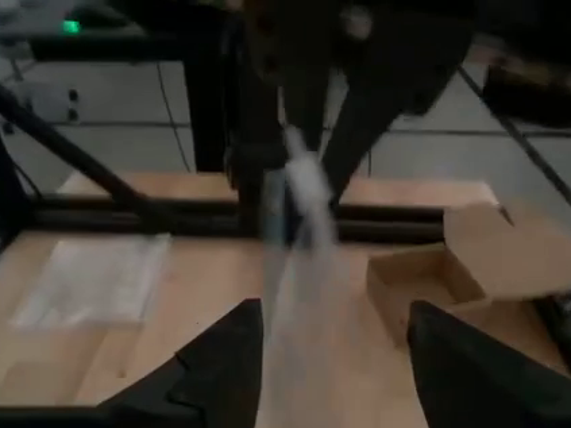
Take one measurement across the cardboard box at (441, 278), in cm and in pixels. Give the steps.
True size ~ 26.3 cm
Edges: (372, 301), (569, 236)
Size in pixels = sqrt((569 - 372)**2 + (301 - 236)**2) = 207 px
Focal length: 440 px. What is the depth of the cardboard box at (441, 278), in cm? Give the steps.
Distance = focal length * true size / size in pixels = 440 * 26.3 / 207 = 55.9 cm
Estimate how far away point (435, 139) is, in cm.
252.4
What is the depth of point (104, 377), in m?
0.459
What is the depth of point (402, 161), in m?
2.319
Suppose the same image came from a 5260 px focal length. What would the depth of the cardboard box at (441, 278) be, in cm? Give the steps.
Distance = focal length * true size / size in pixels = 5260 * 26.3 / 207 = 668.3 cm
